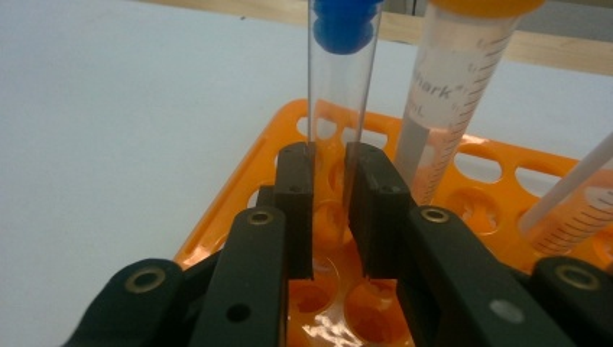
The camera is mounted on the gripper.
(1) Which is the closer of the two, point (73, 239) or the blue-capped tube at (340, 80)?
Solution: blue-capped tube at (340, 80)
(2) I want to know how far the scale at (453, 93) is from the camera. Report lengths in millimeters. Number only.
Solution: 67
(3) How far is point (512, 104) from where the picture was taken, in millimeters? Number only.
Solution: 216
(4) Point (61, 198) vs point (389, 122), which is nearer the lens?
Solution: point (389, 122)
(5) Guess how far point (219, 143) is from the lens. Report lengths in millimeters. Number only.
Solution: 202
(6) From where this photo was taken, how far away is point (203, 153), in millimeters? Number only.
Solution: 197
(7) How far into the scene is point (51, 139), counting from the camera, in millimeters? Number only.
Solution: 209
